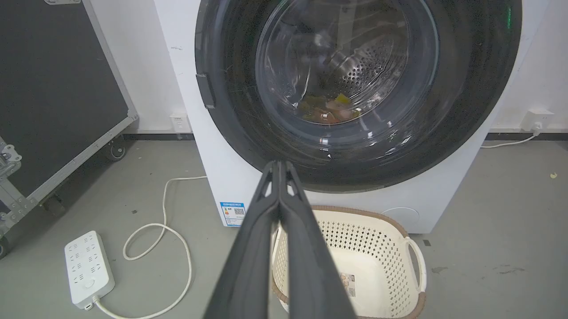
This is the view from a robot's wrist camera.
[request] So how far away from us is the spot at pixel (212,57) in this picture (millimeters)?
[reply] From the lens, the spot at pixel (212,57) is about 354 mm away.
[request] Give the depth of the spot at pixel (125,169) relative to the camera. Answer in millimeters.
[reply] Along the camera's viewing axis, the spot at pixel (125,169) is 1010 mm out.
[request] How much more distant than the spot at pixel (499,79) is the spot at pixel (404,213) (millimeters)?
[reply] The difference in camera distance, the spot at pixel (404,213) minus the spot at pixel (499,79), is 259 mm.
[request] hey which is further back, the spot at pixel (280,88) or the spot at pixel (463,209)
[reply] From the camera's viewpoint, the farther of the spot at pixel (280,88) and the spot at pixel (463,209) is the spot at pixel (463,209).
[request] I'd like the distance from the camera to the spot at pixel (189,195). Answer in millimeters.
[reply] In camera coordinates, the spot at pixel (189,195) has a depth of 840 mm.
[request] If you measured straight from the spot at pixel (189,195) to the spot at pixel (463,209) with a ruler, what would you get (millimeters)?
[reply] The real-world distance between the spot at pixel (189,195) and the spot at pixel (463,209) is approximately 975 mm.
